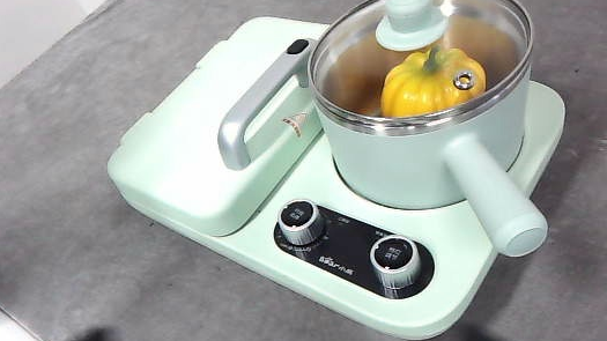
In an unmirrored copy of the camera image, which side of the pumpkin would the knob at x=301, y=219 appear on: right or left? Left.
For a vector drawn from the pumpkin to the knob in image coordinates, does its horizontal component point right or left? Left.
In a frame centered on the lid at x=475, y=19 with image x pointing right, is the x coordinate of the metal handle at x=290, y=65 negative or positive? Negative.
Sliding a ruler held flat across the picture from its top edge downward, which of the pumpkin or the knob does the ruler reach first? The pumpkin.
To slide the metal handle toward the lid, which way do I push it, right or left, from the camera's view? Right.
